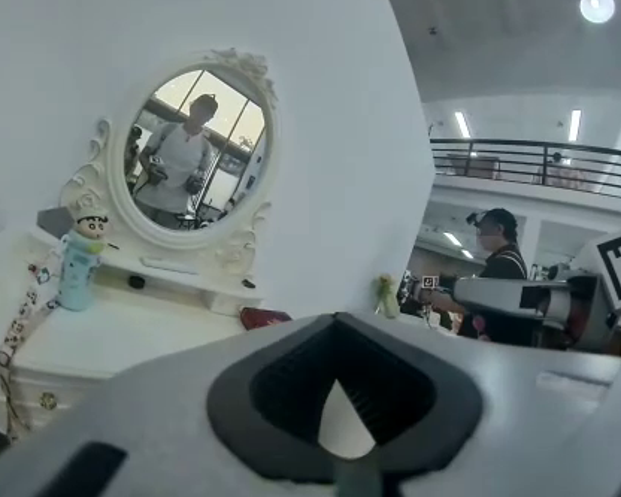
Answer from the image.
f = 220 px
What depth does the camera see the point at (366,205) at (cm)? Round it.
about 124 cm
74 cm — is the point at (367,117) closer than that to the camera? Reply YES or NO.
NO
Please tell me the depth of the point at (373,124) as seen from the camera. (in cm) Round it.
about 109 cm
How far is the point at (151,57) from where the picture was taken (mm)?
about 440 mm
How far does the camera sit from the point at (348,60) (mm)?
about 847 mm
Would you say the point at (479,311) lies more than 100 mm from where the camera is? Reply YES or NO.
YES
